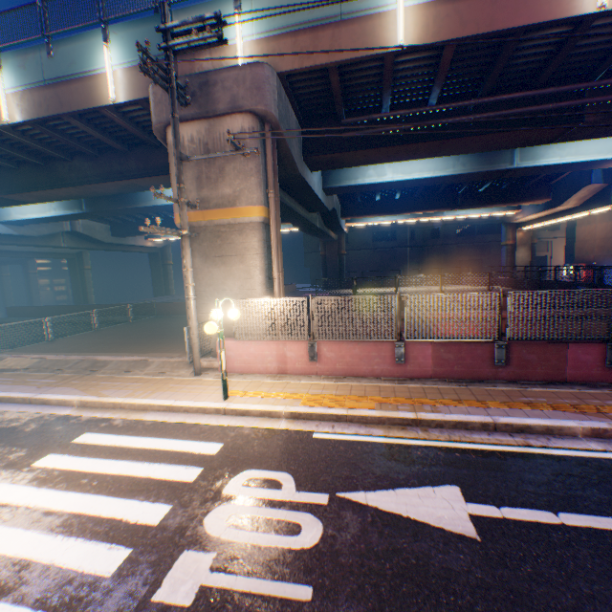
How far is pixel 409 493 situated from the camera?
4.33 m

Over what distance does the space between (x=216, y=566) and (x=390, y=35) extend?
12.8 meters

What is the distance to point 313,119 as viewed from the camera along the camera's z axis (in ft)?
42.9

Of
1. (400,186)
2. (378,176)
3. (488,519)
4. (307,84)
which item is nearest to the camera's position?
(488,519)

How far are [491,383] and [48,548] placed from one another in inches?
337

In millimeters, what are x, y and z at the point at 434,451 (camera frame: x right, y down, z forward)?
(2215, 2511, 5270)

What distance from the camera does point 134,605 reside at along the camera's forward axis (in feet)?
9.95

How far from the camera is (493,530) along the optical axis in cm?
369

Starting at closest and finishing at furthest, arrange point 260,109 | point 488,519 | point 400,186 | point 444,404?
point 488,519 → point 444,404 → point 260,109 → point 400,186

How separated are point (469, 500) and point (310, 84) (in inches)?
499

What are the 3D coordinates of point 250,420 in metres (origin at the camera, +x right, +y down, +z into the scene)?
(-1.22, 2.49, 6.67)

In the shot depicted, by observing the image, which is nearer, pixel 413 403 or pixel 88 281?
pixel 413 403

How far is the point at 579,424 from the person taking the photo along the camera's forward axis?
5531 mm

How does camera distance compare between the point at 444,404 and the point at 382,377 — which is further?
the point at 382,377

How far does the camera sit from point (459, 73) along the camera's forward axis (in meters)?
10.5

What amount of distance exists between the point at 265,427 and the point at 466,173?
17.5m

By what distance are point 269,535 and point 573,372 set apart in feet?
25.4

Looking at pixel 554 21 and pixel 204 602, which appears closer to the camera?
pixel 204 602

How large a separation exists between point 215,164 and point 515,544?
11.1 metres

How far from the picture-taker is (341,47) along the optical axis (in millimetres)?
9398

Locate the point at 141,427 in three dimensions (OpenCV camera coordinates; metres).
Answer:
(-3.56, 2.63, 6.60)

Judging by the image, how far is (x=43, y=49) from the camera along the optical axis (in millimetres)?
11484

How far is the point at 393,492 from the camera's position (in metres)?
4.37
